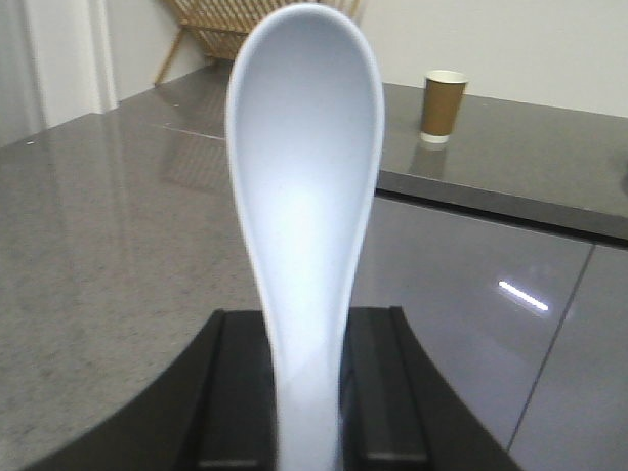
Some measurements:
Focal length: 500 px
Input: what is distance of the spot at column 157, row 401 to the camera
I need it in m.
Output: 0.081 m.
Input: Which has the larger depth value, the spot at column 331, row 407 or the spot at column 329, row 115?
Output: The spot at column 329, row 115.
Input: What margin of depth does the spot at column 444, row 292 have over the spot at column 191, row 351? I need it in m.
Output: 0.817 m.
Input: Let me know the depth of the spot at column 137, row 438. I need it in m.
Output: 0.072 m.
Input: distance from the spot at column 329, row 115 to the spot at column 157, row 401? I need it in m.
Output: 0.079 m.
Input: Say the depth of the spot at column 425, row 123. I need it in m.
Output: 1.044 m.
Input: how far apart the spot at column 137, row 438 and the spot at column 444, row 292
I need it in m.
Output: 0.883 m.
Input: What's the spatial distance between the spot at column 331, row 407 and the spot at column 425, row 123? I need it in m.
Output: 1.004 m.
